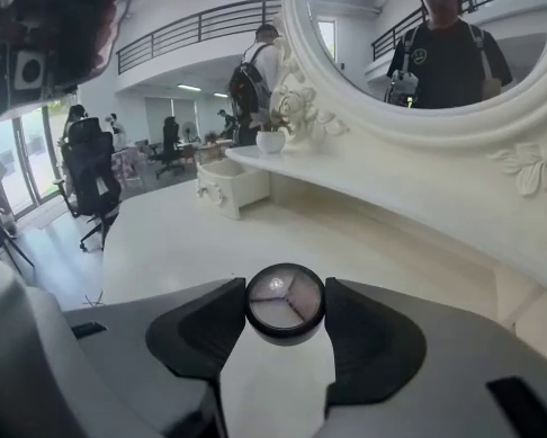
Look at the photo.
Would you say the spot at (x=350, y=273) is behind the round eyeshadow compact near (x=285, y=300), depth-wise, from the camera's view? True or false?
True
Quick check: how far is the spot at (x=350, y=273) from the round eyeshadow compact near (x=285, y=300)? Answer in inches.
Roughly 5.5 inches
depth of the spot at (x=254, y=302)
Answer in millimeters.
Roughly 95 millimeters
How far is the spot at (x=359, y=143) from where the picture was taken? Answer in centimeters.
Roughly 26.1 centimeters
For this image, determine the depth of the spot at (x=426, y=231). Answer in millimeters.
Roughly 215 millimeters
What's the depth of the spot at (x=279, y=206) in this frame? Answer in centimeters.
Roughly 35.0 centimeters
